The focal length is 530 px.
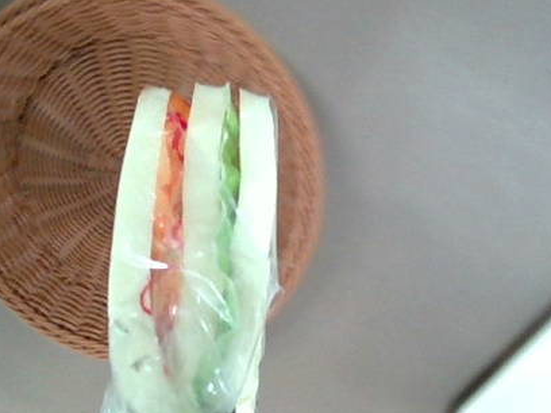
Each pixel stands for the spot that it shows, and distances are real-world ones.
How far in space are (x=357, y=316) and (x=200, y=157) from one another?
32.8cm

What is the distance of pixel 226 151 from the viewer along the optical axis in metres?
0.161

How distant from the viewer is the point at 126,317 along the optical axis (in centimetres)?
13.2

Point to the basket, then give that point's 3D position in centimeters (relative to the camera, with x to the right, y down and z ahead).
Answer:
(38, 162), at (-19.6, -3.6, 42.7)

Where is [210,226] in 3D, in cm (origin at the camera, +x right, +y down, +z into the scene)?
(-1.8, 0.5, 14.4)

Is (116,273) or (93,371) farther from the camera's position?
(93,371)

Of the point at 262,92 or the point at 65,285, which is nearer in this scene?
the point at 262,92

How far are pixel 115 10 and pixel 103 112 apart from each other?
8.1 centimetres

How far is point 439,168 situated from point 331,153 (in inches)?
3.33

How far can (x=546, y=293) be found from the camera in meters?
0.431

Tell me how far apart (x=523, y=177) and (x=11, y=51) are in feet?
1.298

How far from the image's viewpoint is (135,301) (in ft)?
0.438

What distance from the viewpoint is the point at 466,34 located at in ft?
1.273

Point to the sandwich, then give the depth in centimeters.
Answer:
[193,255], 14.0 centimeters

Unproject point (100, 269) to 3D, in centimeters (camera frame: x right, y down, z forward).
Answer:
(-15.1, 5.4, 44.6)

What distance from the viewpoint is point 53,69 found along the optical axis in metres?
0.409

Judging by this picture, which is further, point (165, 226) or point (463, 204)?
point (463, 204)

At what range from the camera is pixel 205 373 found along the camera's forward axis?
0.420 ft

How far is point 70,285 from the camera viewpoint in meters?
0.447
